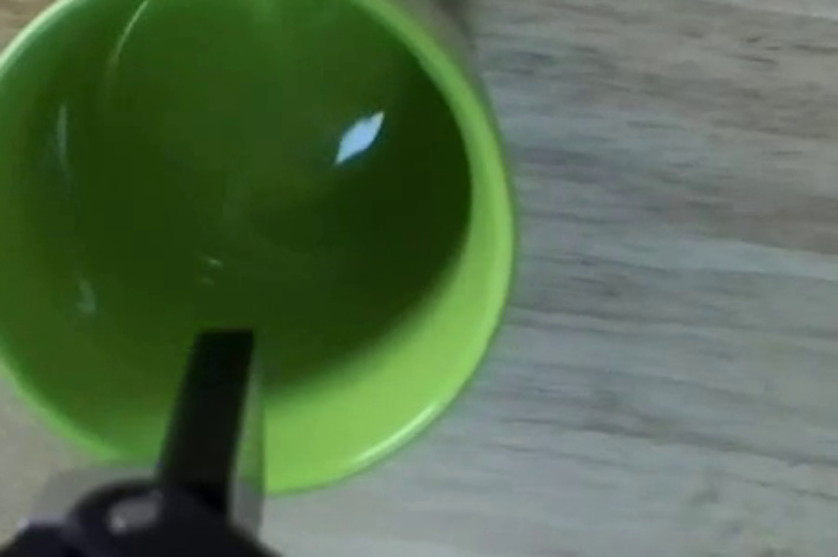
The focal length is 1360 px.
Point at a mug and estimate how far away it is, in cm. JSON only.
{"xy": [227, 166], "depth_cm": 29.2}
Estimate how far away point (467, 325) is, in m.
0.217
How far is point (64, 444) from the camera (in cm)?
32.0
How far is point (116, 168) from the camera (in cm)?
27.5
